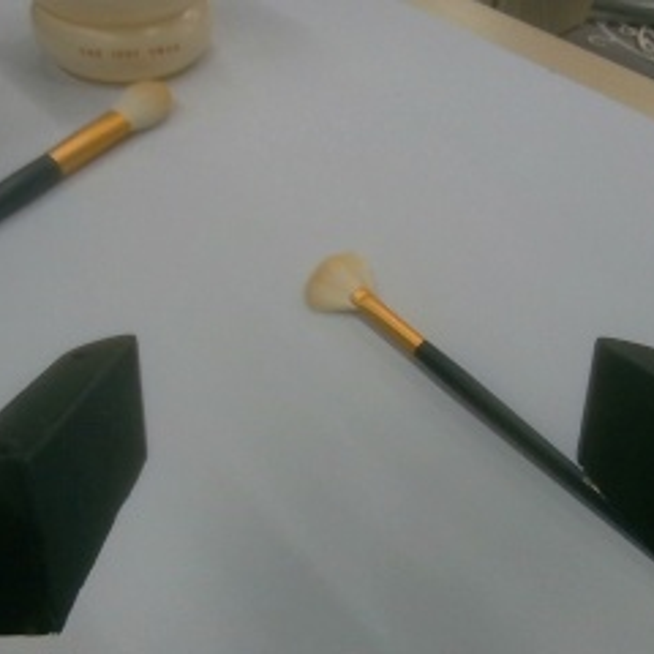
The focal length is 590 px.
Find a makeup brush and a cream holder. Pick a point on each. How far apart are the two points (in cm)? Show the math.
Makeup brush: at (140, 107), depth ≈ 29.8 cm
Cream holder: at (113, 39), depth ≈ 31.1 cm
Gap in the image plane ≈ 4.5 cm
Depth gap = 31.1 - 29.8 = 1.3 cm
Total distance = √(gap in the image plane² + depth gap²) = √(4.5² + 1.3²) = 4.7 cm
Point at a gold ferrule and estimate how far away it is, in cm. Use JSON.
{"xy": [110, 129], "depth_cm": 28.9}
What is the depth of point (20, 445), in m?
0.066
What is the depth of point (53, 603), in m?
0.069
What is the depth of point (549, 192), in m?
0.293
